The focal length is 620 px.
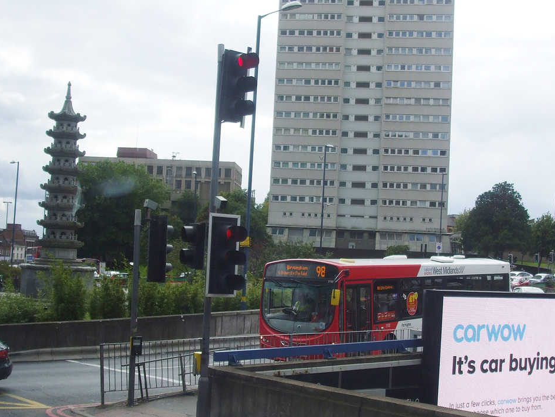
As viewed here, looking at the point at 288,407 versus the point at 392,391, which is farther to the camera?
the point at 392,391

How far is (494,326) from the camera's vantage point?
31.6ft

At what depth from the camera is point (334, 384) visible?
8835 millimetres

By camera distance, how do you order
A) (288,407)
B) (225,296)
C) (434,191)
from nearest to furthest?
(288,407) < (225,296) < (434,191)

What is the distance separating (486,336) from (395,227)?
68.2 meters

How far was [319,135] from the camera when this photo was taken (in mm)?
76671

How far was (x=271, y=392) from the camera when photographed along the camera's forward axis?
7.27m

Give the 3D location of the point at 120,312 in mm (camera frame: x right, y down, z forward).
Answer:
(-5546, 3656, 22000)

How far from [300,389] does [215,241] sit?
2790 millimetres

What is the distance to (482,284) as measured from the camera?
20.6 m

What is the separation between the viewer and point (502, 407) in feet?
31.8

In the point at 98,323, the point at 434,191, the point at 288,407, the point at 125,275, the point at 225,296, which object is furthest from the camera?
the point at 434,191

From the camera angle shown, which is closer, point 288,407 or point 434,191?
point 288,407

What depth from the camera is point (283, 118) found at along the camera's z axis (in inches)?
3029

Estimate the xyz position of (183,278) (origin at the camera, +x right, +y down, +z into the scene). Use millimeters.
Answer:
(-5491, 4088, 36517)

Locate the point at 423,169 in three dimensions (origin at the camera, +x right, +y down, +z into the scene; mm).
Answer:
(17852, -4761, 76280)

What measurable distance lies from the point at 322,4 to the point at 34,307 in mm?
65837

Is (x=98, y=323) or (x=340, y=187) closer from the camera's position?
(x=98, y=323)

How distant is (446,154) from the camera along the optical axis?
75.8 metres

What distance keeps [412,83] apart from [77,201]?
50643mm

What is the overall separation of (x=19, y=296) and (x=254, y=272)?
16.9 meters

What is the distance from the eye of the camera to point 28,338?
19.0 m

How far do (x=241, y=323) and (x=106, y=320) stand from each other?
637cm
